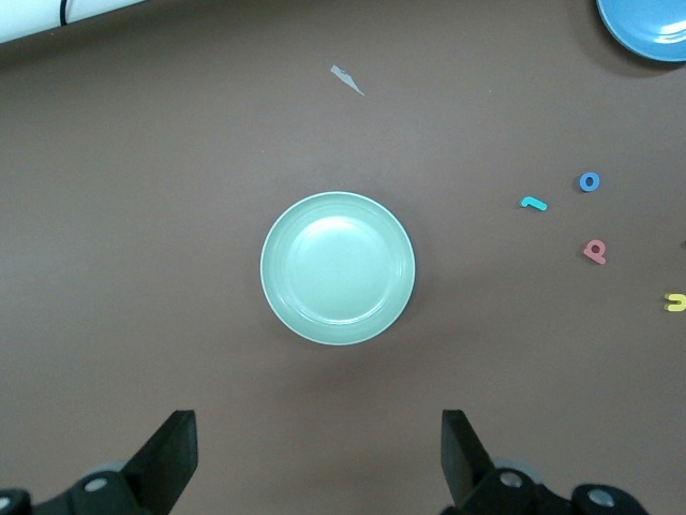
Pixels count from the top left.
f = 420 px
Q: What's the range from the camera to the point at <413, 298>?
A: Approximately 557 millimeters
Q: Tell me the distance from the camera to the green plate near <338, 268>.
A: Approximately 547 millimeters
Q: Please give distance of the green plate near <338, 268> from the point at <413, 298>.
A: Approximately 108 millimeters
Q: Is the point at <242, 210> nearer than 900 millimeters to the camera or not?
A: Yes
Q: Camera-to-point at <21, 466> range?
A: Approximately 597 millimeters
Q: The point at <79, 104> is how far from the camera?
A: Approximately 549 millimeters
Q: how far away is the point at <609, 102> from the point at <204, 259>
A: Approximately 566 millimeters
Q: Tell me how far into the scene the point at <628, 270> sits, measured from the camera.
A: Approximately 545 millimeters
